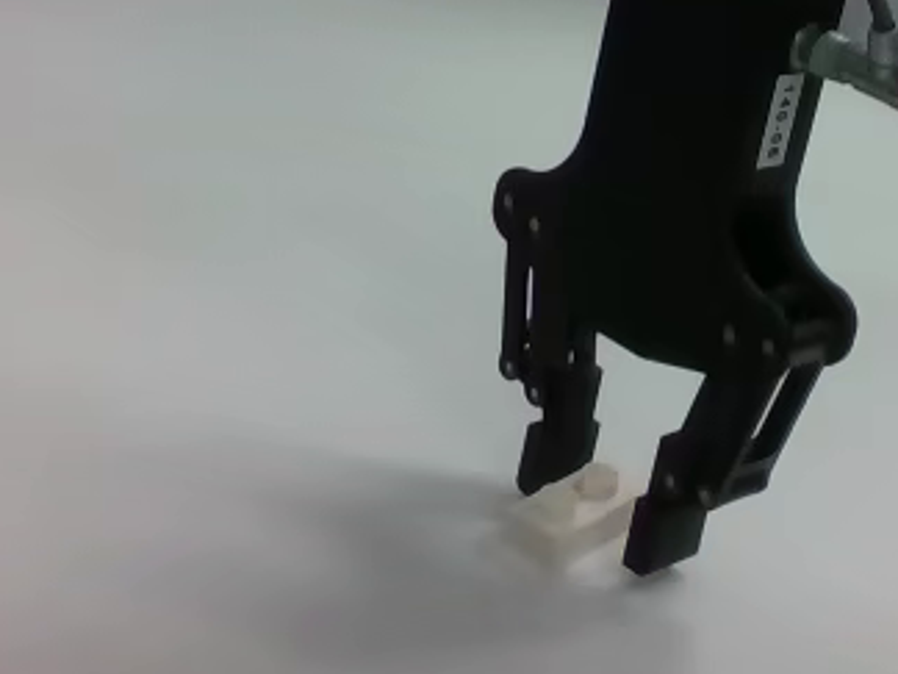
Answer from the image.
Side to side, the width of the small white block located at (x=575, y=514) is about 1.7 cm.
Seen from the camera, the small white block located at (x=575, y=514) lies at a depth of 39.2 cm.
